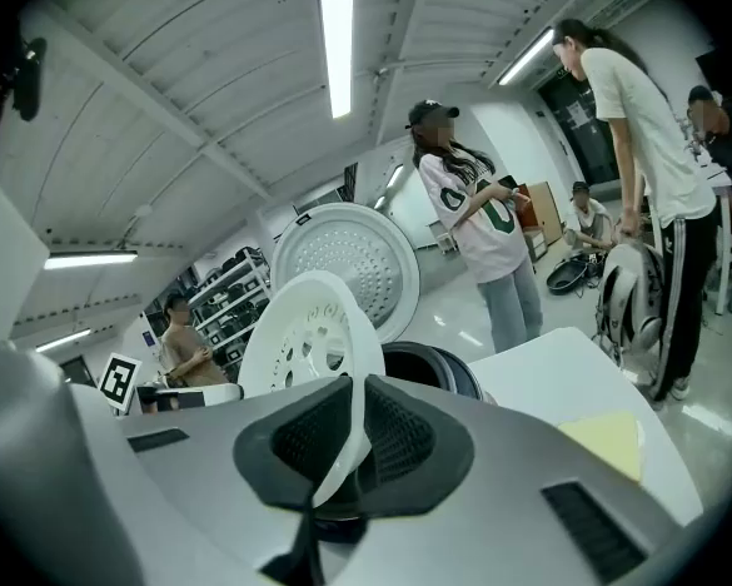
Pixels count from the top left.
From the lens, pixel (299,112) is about 1.51 m away.
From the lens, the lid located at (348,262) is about 0.32 m away.
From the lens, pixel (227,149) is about 1.45 m away.
